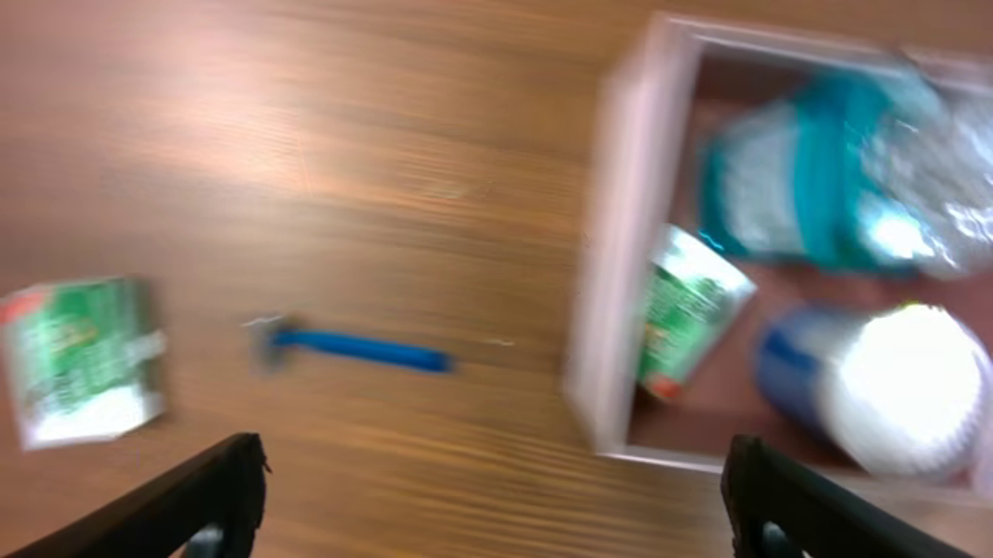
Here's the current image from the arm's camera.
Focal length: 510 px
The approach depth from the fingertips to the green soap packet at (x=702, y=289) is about 187 millimeters.
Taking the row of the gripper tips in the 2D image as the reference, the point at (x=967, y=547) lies below it.
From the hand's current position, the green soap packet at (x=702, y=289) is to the right.
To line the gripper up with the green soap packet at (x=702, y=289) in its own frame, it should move 119 millimeters right and 59 millimeters down.
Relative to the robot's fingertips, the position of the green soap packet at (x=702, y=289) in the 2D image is higher.
